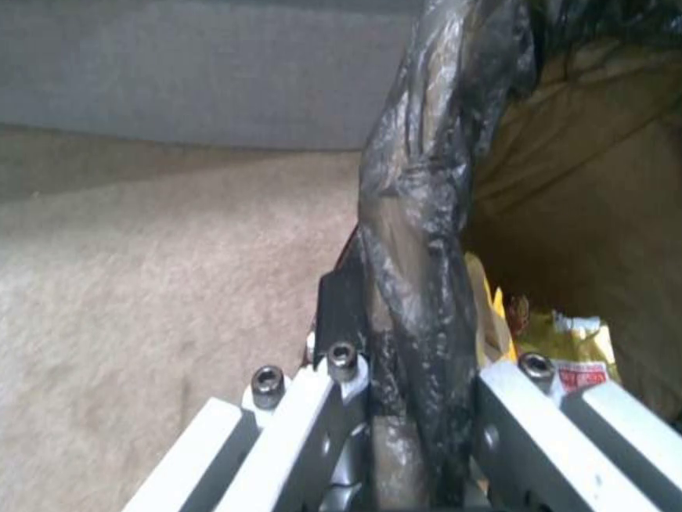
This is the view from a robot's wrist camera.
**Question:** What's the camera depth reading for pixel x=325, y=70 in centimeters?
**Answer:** 48

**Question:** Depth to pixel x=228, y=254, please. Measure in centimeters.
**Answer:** 49

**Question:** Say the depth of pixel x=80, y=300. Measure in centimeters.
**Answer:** 44

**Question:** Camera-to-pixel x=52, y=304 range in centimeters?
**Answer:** 43

